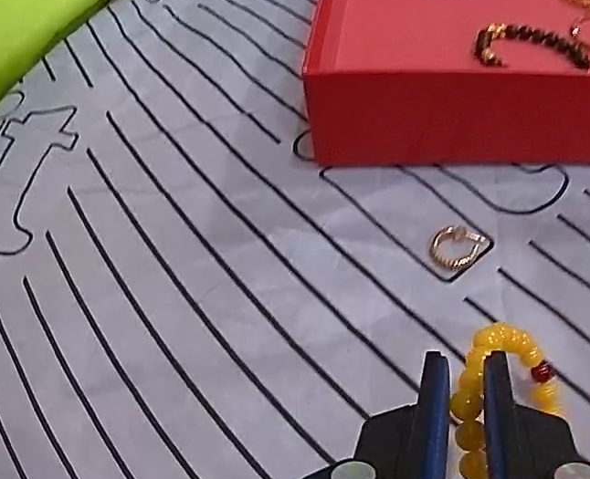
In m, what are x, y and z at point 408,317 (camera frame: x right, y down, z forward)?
(0.039, 0.027, 0.189)

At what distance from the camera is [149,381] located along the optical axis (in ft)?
0.622

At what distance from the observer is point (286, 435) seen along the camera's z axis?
171 millimetres

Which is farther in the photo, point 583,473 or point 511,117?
point 511,117

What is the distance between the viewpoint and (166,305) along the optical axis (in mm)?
208

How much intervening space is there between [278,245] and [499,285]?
8.4cm

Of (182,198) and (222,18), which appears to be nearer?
(182,198)

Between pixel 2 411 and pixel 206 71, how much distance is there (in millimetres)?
199

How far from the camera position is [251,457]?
0.168 metres

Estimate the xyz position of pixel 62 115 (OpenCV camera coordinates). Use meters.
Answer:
(-0.130, -0.064, 0.284)

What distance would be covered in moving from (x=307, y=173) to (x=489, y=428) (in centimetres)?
16.1

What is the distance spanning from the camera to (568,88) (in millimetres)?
186

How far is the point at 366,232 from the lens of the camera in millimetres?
214

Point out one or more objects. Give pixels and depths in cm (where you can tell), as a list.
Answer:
- red box (556,127): 20.2 cm
- orange-yellow bead bracelet (469,451)
- small gold ring (456,250)

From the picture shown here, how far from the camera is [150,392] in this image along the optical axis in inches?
7.35

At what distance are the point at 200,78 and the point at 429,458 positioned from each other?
0.253 m

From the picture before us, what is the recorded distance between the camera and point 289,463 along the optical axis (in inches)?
6.49

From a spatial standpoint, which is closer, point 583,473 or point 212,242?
point 583,473
